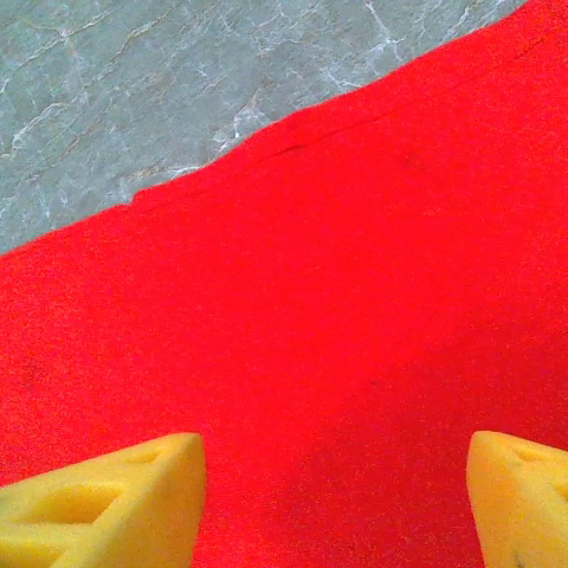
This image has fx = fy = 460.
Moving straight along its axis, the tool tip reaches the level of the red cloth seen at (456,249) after 8.1 centimeters.
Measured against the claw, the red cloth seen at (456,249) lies right.
